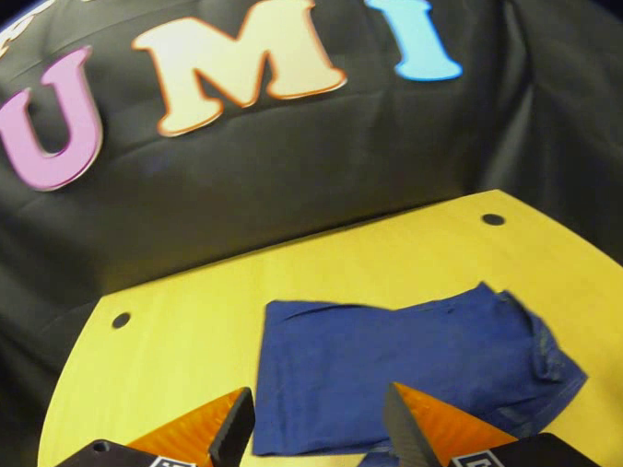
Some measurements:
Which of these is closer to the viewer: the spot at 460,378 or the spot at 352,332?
the spot at 460,378
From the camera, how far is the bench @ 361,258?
554 millimeters
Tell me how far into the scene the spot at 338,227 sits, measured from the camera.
673 millimeters
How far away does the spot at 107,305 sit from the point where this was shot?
610 millimeters
